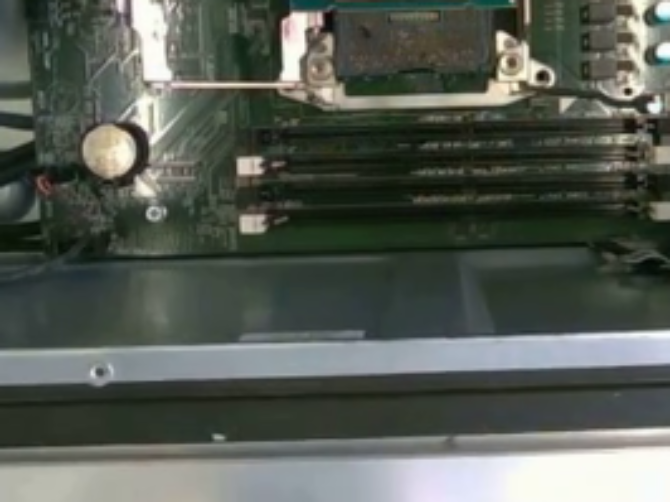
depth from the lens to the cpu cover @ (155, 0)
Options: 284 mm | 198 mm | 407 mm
284 mm
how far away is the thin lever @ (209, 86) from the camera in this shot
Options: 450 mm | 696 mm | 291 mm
291 mm
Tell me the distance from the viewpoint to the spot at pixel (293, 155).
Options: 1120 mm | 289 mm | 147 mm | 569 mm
289 mm
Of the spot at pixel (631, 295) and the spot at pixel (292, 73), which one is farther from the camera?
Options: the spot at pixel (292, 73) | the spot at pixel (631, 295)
the spot at pixel (292, 73)
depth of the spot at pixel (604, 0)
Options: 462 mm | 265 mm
265 mm
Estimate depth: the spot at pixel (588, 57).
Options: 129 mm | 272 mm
272 mm
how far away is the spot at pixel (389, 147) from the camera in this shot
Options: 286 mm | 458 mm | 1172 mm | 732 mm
286 mm
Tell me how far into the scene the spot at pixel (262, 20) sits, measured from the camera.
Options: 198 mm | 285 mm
285 mm
